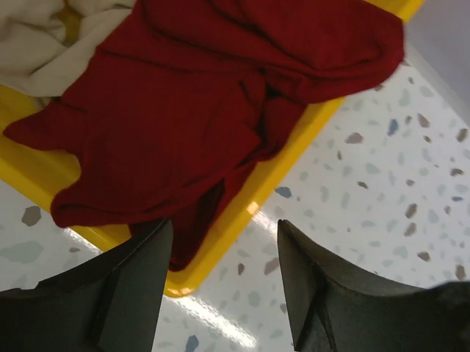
Moving the red shirt at pixel (191,103) over to the tan shirt at pixel (40,33) requires a horizontal shift in the frame to the left.
For the red shirt at pixel (191,103) versus the tan shirt at pixel (40,33) in the camera frame, the vertical direction is down.
